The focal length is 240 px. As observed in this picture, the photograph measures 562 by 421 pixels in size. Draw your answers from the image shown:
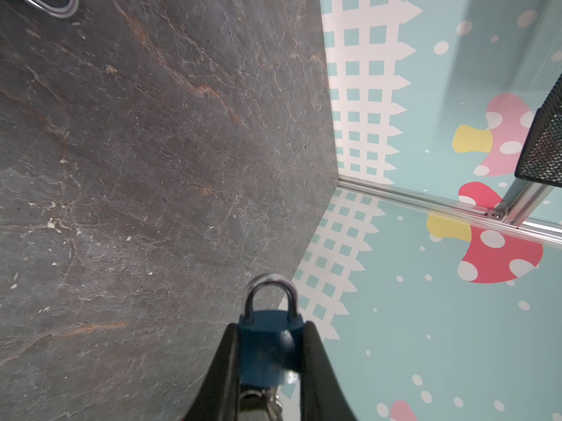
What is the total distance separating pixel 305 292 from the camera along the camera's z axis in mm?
677

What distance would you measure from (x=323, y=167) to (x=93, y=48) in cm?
53.0

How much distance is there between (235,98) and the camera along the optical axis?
30.3 centimetres

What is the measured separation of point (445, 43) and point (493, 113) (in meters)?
0.163

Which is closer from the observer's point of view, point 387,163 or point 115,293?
point 115,293

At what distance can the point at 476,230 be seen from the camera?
0.652 metres

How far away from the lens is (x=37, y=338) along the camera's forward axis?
188 mm

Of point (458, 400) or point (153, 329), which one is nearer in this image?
point (153, 329)

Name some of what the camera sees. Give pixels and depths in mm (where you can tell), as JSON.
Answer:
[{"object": "silver shackle", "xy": [269, 291]}, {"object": "blue padlock", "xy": [269, 350], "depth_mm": 87}]

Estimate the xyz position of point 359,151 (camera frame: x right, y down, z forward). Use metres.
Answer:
(0.225, -0.162, 0.699)

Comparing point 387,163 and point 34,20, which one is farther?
point 387,163

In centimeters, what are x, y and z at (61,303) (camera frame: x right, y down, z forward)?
(-19.3, 7.6, 19.5)

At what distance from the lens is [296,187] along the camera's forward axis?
0.532 meters

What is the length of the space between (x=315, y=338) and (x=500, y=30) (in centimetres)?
53.3

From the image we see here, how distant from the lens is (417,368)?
1.752ft

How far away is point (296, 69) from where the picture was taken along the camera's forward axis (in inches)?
15.97

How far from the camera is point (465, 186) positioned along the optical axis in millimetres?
627

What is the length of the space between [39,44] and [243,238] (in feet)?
1.039
